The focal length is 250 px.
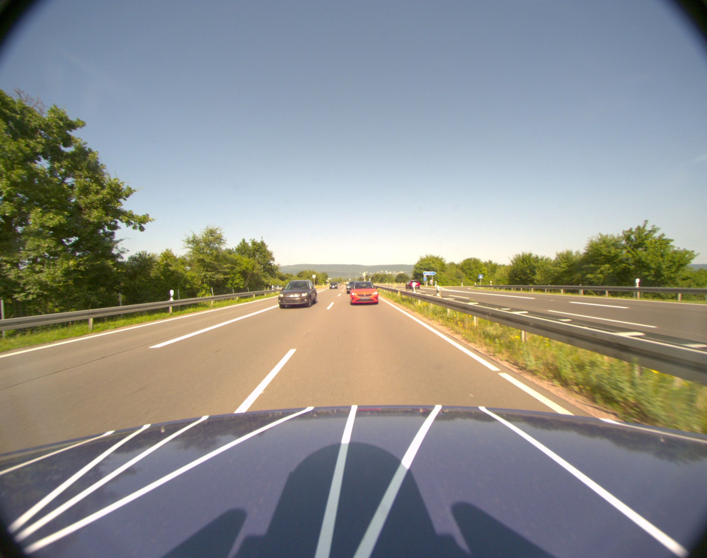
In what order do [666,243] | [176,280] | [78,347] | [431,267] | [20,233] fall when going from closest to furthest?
[78,347] < [20,233] < [176,280] < [666,243] < [431,267]

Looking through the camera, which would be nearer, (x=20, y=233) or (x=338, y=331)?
(x=338, y=331)

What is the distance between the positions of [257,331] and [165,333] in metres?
3.38

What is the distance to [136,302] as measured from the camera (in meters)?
16.6

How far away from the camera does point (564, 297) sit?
17533mm

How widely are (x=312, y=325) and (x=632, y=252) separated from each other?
25.6m

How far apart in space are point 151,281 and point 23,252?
7448mm

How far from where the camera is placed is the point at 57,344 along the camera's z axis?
307 inches

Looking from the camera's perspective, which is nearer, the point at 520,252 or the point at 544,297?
the point at 544,297

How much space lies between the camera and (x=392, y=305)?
1441cm

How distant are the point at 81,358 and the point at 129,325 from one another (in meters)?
5.66

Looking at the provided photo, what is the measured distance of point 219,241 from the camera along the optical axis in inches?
878

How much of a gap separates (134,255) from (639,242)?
37.3 m

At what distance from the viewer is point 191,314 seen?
1440 centimetres

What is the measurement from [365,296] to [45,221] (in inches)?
560

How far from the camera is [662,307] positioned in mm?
11514

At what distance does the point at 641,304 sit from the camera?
507 inches

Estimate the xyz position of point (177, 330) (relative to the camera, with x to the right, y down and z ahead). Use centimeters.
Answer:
(-670, 184, 939)

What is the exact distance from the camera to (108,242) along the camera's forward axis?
13.0 meters

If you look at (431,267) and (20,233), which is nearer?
(20,233)

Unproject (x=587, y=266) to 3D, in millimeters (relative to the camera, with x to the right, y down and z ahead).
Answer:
(21585, -1435, 23057)

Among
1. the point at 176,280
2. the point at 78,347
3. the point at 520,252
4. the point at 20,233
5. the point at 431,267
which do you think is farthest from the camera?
the point at 431,267

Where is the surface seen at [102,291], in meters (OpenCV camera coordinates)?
(-13.76, 0.55, 13.51)
